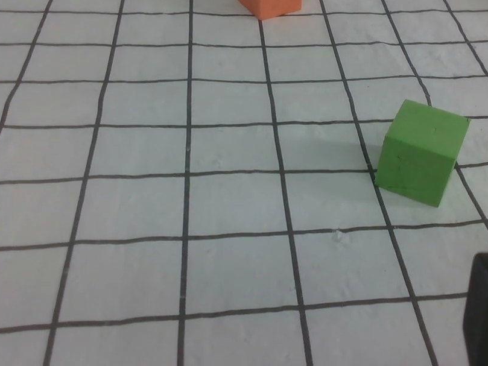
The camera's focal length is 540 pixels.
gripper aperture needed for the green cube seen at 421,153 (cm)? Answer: 3.6cm.
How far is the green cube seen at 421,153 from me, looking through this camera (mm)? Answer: 259mm.
